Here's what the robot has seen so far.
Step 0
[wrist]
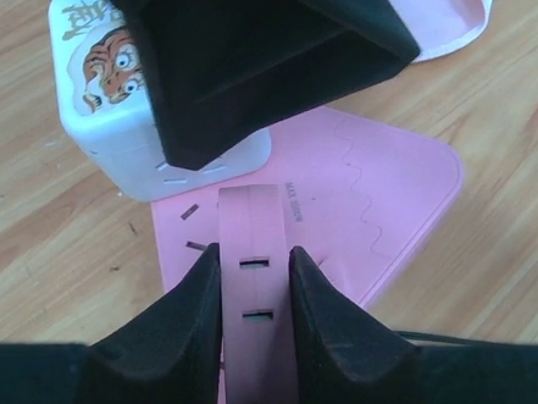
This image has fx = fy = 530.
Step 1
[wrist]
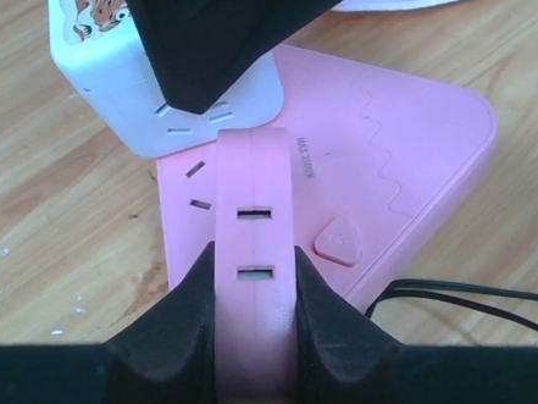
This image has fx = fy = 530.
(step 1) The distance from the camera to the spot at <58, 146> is twenty-two centimetres.
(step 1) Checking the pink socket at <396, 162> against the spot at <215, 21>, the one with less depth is the spot at <215, 21>.
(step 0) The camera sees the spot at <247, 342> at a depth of twelve centimetres.
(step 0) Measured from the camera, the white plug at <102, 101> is fourteen centimetres away.
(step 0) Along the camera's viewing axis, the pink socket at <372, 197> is nineteen centimetres out.
